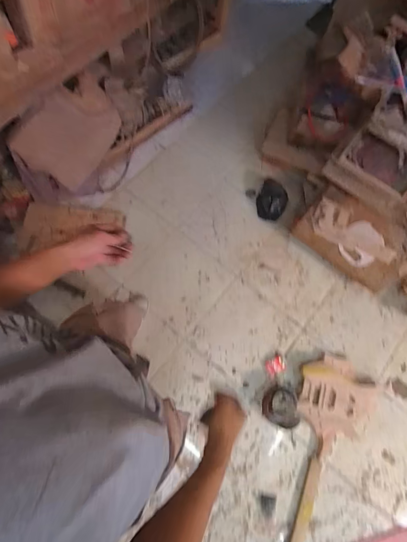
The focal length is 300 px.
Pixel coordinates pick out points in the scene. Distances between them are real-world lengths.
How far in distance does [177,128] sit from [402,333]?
61.38 inches

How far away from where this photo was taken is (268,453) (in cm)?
124.9

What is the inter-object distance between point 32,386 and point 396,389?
153.6cm

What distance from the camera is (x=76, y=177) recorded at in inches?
59.49

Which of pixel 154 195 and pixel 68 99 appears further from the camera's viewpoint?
pixel 154 195

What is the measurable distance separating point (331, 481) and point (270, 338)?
593 mm

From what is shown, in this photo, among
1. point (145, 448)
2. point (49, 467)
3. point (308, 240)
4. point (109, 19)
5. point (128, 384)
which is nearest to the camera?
point (49, 467)

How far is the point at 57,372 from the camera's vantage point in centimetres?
28.5

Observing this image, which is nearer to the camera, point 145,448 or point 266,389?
point 145,448

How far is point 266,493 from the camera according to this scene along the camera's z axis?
1.20 m

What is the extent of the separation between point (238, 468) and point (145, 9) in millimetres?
2027

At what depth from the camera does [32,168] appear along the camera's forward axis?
1399mm

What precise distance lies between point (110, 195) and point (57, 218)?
28.8 centimetres

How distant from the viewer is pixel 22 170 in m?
1.38

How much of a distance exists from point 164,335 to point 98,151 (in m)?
0.95

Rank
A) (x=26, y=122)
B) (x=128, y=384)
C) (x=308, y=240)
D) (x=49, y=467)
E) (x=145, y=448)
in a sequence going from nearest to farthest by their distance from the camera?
(x=49, y=467)
(x=145, y=448)
(x=128, y=384)
(x=26, y=122)
(x=308, y=240)

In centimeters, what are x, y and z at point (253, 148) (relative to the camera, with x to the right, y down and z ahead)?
(26.6, -64.9, 159.2)

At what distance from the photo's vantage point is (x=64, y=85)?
1223 millimetres

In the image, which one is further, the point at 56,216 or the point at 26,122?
the point at 56,216

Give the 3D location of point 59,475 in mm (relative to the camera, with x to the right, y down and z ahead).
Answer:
(-94, 135, 198)

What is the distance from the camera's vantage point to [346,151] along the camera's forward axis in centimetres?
109.5

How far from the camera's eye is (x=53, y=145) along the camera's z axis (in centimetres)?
137.9

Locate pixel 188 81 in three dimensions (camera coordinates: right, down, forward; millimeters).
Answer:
(-83, -1050, 1668)
